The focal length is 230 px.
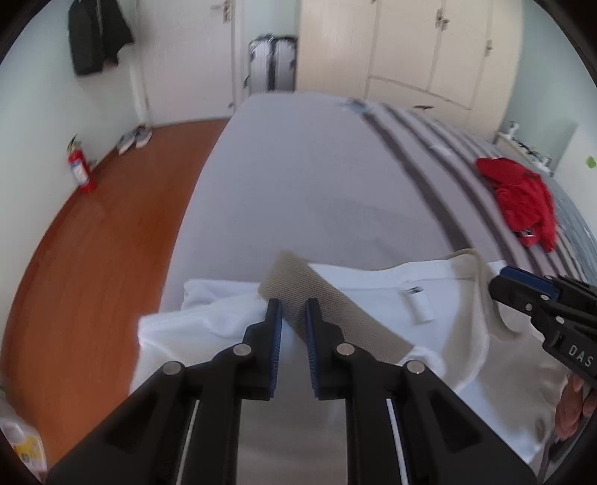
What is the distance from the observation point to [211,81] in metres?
1.36

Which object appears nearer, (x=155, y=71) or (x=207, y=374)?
(x=207, y=374)

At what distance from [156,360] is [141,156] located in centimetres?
165.9

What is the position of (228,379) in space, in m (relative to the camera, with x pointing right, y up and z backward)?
(-0.020, -0.042, -0.061)

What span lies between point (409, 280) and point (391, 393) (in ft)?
0.34

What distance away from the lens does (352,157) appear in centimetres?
33.4

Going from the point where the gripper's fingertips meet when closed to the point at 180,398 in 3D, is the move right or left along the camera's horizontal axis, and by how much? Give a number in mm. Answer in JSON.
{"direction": "left", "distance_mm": 36}

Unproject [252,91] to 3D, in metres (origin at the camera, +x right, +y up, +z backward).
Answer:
(-0.245, 0.922, -1.148)

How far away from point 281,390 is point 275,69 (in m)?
1.42

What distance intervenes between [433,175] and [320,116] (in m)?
0.28

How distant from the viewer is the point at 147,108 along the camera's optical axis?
143.7cm

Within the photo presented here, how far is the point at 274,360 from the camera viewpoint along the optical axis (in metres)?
0.08

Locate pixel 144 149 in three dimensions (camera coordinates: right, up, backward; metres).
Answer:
(-1.089, 0.697, -1.316)

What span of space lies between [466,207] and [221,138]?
428mm

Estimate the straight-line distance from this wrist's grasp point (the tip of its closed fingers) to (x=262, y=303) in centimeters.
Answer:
1.9

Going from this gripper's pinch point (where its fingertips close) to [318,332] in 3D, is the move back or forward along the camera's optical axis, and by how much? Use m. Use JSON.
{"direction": "back", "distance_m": 0.042}

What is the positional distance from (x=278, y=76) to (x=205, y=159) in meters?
0.65

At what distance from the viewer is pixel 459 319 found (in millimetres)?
129

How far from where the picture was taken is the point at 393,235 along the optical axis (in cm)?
23.4

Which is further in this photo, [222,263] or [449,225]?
[449,225]

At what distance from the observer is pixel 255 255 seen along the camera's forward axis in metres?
0.21

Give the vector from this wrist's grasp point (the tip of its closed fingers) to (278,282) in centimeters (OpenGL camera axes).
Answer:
(-0.8, 1.2, -0.3)

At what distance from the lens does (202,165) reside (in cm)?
118.2

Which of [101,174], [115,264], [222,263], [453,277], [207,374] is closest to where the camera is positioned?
[207,374]

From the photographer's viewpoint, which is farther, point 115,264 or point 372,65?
point 372,65

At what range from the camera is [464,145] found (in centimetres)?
48.3

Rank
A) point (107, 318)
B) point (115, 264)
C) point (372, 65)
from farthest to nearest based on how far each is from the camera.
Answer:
point (372, 65) → point (115, 264) → point (107, 318)
